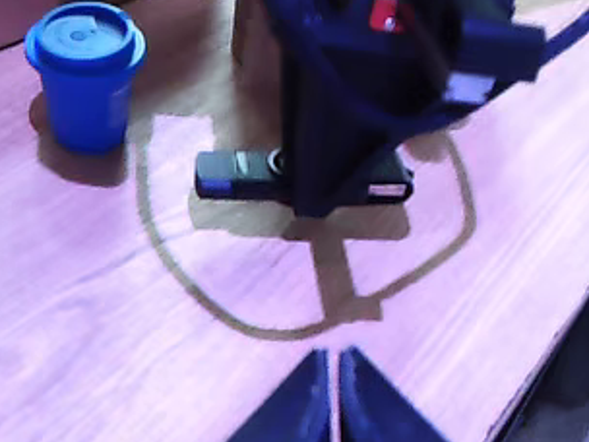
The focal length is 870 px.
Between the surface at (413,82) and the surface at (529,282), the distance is 9.5 cm.
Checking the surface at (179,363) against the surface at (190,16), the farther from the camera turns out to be the surface at (190,16).
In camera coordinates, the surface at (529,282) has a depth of 28.8 cm.
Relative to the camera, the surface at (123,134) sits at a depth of 30.4 cm.
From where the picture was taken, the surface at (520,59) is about 16.9 cm away.
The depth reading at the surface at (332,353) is 25.7 cm.
